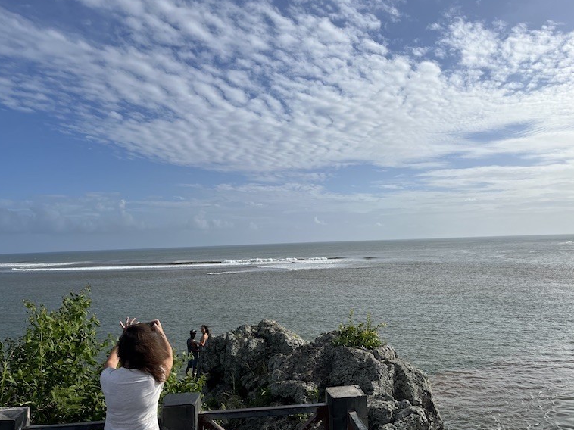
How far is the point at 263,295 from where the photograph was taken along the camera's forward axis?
42.8 metres

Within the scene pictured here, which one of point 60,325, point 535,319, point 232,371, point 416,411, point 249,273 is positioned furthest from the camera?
point 249,273

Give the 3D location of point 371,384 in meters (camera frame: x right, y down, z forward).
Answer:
(1.80, 3.61, 9.40)

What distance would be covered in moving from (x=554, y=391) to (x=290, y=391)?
32.5ft

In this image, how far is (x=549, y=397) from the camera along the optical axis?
13686 mm

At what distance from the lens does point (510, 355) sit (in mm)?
19371

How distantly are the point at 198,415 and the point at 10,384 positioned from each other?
3.01 metres

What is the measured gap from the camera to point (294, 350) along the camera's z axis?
36.1ft

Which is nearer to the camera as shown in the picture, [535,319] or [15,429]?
[15,429]

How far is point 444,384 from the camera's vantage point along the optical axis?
49.8 feet

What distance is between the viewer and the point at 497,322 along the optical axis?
2727cm

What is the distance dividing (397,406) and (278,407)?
4574 millimetres

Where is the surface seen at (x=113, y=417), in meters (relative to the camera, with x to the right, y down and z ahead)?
(-1.50, 1.75, 3.82)

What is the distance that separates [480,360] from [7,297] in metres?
50.7

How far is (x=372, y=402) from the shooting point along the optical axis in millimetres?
8884

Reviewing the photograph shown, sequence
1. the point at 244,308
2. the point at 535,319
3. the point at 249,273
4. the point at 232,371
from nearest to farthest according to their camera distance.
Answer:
the point at 232,371 < the point at 535,319 < the point at 244,308 < the point at 249,273

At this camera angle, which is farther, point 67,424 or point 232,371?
point 232,371

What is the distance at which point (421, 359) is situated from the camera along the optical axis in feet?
60.9

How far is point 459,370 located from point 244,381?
32.0ft

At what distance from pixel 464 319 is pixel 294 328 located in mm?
11148

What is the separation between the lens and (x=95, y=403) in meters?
6.23

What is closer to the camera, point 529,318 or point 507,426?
point 507,426

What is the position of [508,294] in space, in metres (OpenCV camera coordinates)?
(20.32, 7.28, 40.55)
